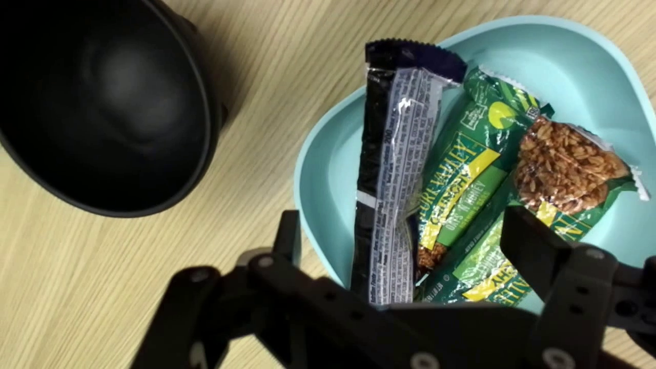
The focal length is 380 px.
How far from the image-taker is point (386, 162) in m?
0.17

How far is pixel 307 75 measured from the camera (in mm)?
220

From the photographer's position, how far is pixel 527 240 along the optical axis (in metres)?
0.14

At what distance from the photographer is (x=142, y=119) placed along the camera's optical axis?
0.771 feet

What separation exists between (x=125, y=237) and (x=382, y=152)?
224mm

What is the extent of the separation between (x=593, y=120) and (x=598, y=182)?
43mm

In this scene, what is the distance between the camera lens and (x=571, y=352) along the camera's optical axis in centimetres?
7.2

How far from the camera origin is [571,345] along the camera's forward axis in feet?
0.24

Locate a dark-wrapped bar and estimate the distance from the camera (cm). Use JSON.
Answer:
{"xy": [391, 174], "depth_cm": 17.2}

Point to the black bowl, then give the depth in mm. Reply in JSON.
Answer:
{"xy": [116, 105], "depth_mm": 230}

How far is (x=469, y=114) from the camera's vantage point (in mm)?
197

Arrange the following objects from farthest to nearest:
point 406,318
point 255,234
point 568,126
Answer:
point 255,234 → point 568,126 → point 406,318

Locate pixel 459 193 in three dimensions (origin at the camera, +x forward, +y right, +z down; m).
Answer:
(0.210, 0.072, 0.005)

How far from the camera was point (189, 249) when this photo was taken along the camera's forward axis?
0.28 metres

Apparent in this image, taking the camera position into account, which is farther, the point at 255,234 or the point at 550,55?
the point at 255,234

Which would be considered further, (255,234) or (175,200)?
(255,234)

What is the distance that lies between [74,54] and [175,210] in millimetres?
115

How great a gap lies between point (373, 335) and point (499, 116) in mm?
155

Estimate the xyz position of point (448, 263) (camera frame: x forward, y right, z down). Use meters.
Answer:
(0.221, 0.069, 0.046)
